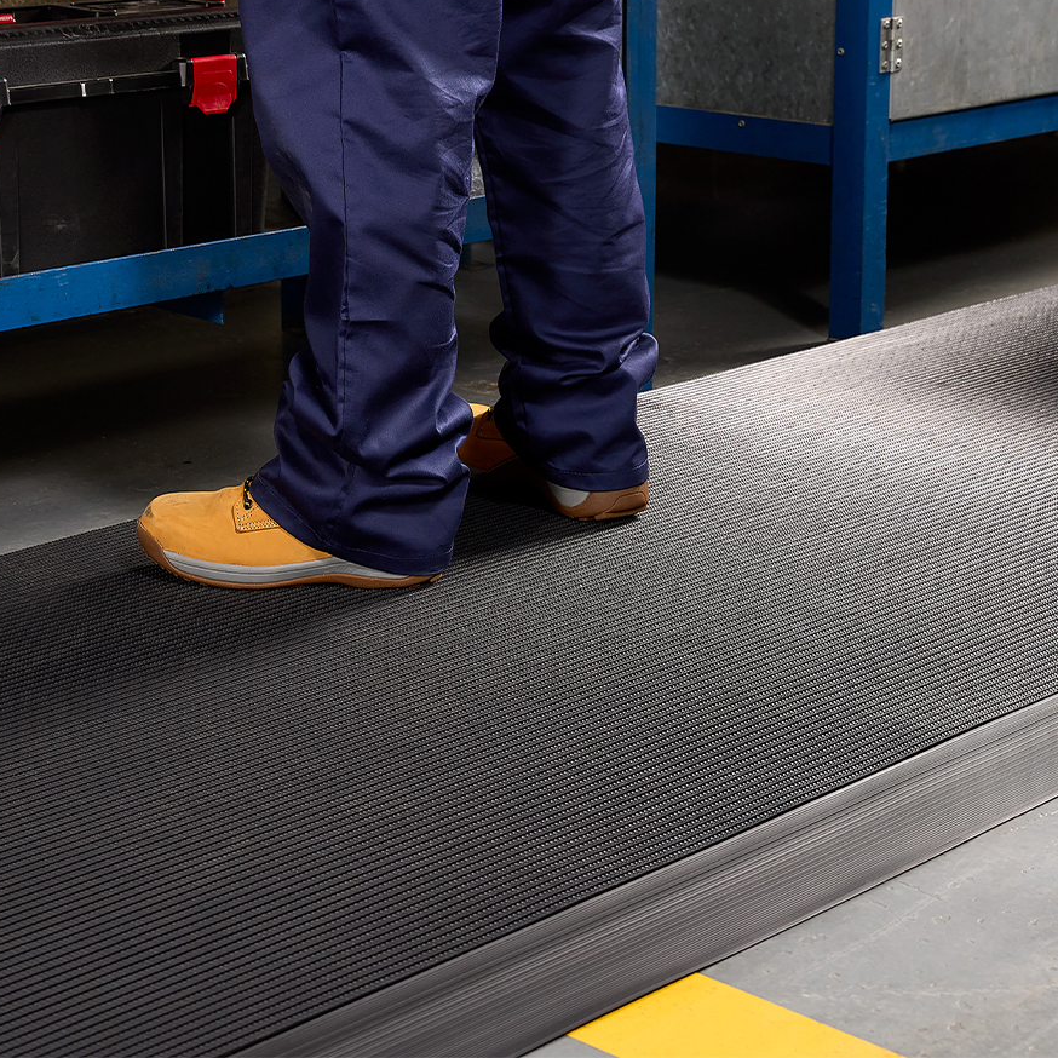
**Question:** how long is the tan work boot seen at (242, 546) actually, not in the image
(in centimetres) Digits only.
**Answer:** 28

**Question:** Does the tan work boot seen at (242, 546) fit in 20 centimetres of space side to side?
**Answer:** yes

**Question:** Nearer to camera: the tan work boot seen at (242, 546), or the blue metal crossbar seen at (745, 133)?
**Answer:** tan work boot

**Question:** Need depth of the white rubber sole seen at (271, 574) from the camera. (in centimetres) Digits only.
**Answer:** 221

